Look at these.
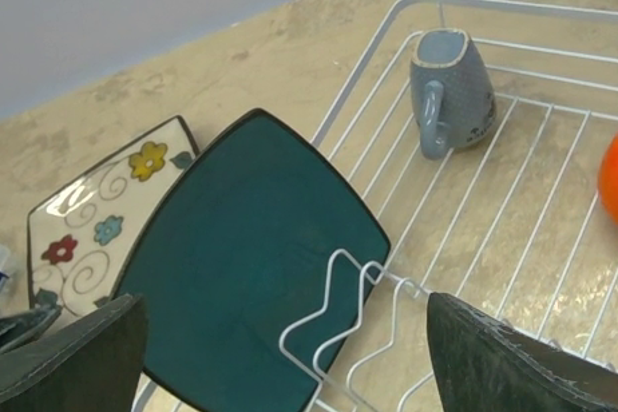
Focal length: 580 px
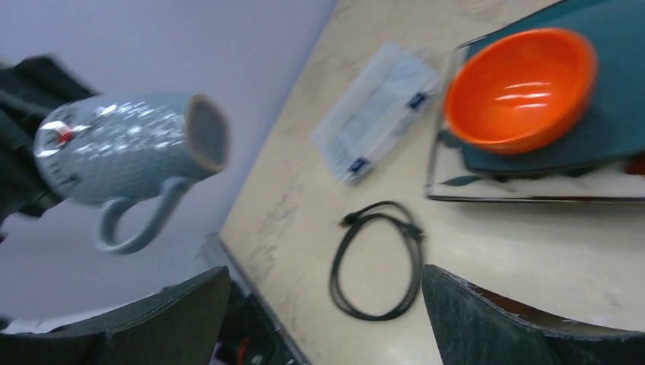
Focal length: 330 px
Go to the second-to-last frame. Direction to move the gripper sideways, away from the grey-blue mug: left.
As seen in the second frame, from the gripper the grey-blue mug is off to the left.
